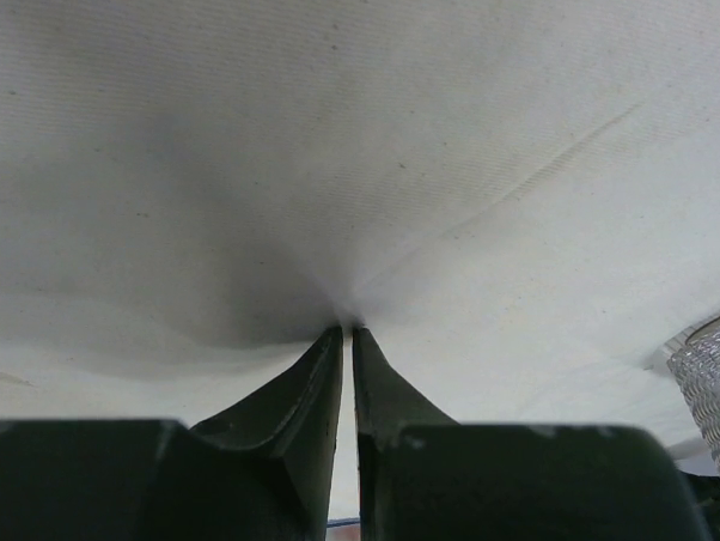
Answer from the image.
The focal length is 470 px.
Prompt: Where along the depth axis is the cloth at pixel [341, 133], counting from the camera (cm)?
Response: 8.3 cm or so.

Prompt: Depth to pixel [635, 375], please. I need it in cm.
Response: Roughly 26.9 cm from the viewpoint.

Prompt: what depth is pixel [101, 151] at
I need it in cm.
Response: It's about 7.5 cm away.

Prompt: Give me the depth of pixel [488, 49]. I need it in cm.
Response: That's 7.6 cm.

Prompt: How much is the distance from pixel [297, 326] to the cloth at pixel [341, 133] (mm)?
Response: The distance is about 67 mm.

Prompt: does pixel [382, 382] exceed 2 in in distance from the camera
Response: Yes.

